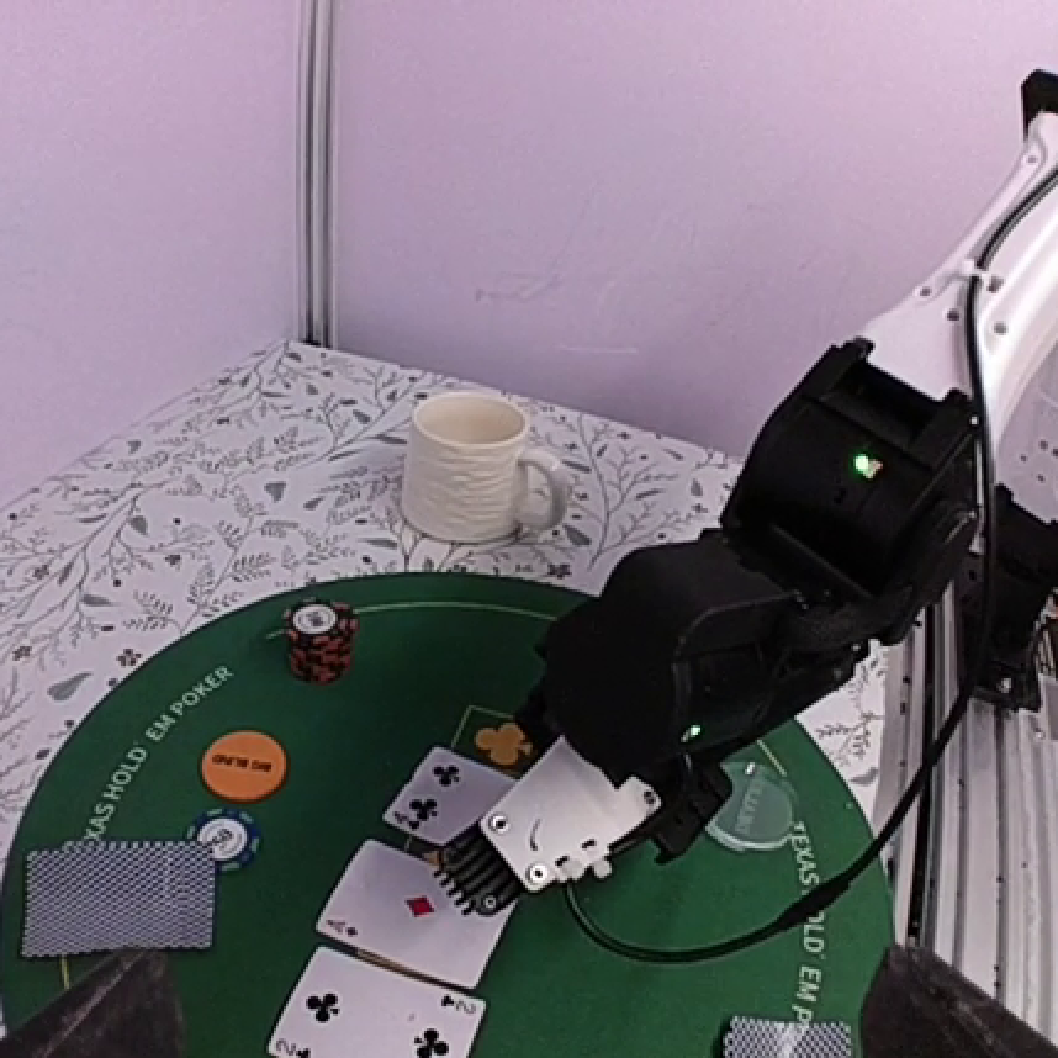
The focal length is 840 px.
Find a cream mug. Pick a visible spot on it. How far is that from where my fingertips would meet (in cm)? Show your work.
Where the fingertips would meet: pixel (522, 1004), depth ≈ 9.4 cm
Cream mug: pixel (474, 487), depth ≈ 61.5 cm
Forward = object depth - fingertip depth = 61.5 - 9.4 = 52.1 cm
Right of the fingertips ≈ -3.4 cm
Down from the fingertips ≈ -12.0 cm
Total distance = √(forward² + right² + down²) = √(52.1² + (-3.4)² + (-12.0)²) = 53.6 cm
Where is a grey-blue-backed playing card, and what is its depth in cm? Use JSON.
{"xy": [97, 898], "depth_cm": 36.6}
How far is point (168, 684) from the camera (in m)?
0.492
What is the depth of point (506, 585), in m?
0.605
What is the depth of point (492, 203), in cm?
81.8
